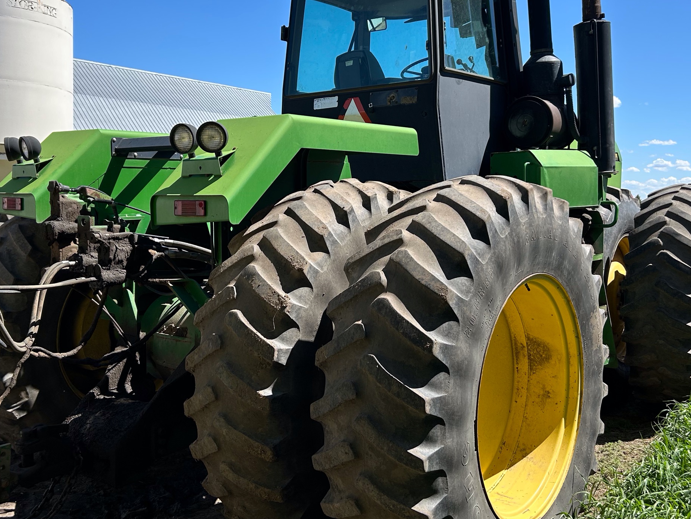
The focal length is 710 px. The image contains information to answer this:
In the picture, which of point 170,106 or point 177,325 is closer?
point 177,325

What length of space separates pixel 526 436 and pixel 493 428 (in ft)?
0.52

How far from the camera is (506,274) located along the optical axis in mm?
2458

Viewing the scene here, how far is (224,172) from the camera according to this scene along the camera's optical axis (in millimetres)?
2615

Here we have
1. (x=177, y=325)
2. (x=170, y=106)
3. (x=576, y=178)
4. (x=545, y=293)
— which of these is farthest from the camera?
(x=170, y=106)

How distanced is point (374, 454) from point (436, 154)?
1934 millimetres

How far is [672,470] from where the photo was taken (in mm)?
3428

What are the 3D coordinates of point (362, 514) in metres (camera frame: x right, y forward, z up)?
(0.05, 2.15, -0.75)

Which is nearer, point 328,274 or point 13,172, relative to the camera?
point 328,274

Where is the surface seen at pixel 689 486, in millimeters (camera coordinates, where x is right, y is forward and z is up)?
(1515, 3237, -997)

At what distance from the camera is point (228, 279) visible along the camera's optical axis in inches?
94.5

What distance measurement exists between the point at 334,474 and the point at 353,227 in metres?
0.85

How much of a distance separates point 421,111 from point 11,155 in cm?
230

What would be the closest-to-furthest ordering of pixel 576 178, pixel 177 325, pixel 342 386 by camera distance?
pixel 342 386 → pixel 177 325 → pixel 576 178

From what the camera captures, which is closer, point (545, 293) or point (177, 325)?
point (545, 293)

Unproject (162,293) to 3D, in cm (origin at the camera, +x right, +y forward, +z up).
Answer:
(-87, 338, -16)

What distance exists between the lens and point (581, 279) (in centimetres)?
299

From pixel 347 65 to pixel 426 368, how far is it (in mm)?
2426

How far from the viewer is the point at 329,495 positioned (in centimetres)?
221

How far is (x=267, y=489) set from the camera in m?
2.33

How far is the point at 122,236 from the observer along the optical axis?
10.4ft

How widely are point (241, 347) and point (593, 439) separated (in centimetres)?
167

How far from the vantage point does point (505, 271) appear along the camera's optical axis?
8.04 feet
